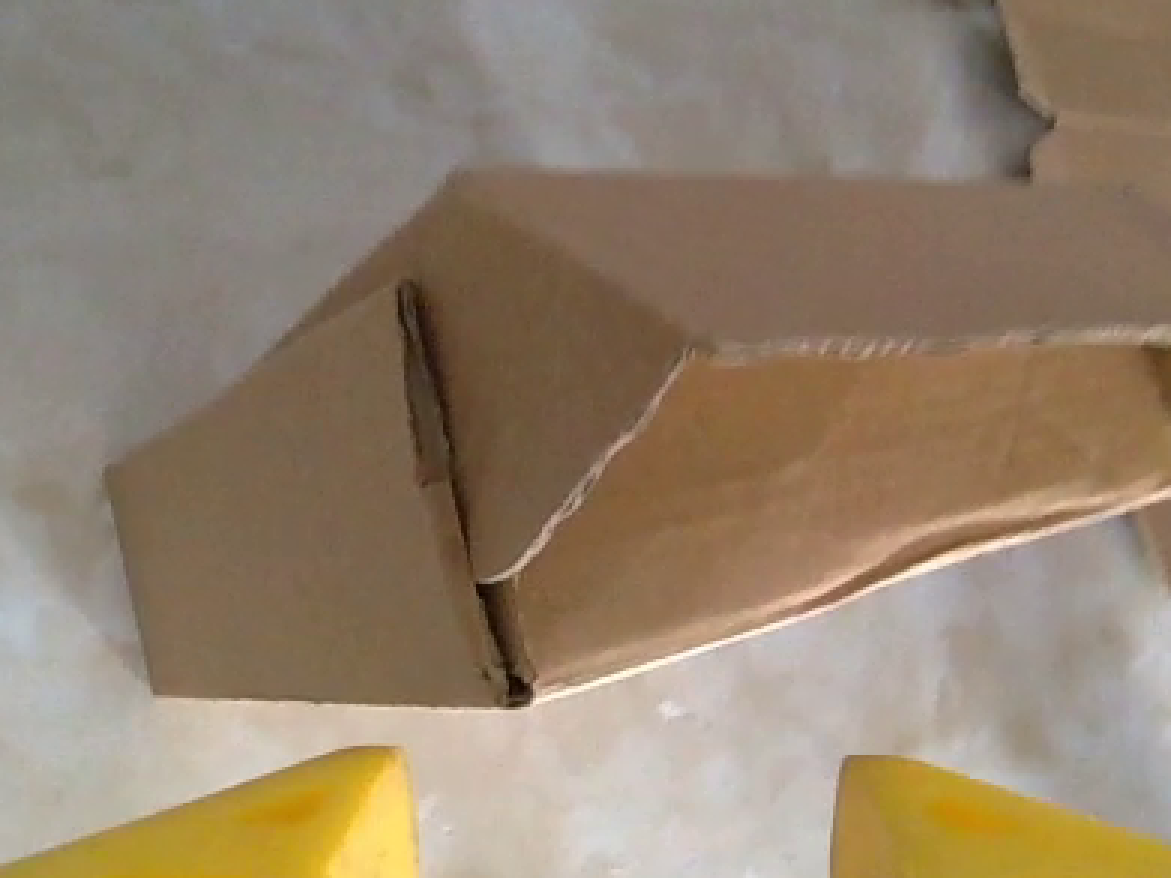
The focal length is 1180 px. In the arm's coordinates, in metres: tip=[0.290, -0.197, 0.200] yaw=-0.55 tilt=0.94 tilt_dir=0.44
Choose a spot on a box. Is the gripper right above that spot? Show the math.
Box: pixel (612, 424)
Where the gripper would land: (67, 755)
Gap right in the image ≈ 0.006 m
Gap up in the image ≈ 0.036 m
Image right, in the arm's axes = (cos(yaw), sin(yaw)) = (cos(-0.55), sin(-0.55)) = (0.853, -0.523)
Image up, in the arm's axes = (-sin(yaw), cos(yaw)) = (0.523, 0.853)
Move = gap right * image right + gap up * image up = 0.006 * (0.853, -0.523) + 0.036 * (0.523, 0.853) = (0.024, 0.028) m
Goal = tip + move = (0.290, -0.197) + (0.024, 0.028) = (0.314, -0.169) m
Length of the move = sqrt(0.024^2 + 0.028^2) = 0.037 m
Lined up (within 0.02 m)? 0.037 >= 0.02, so no
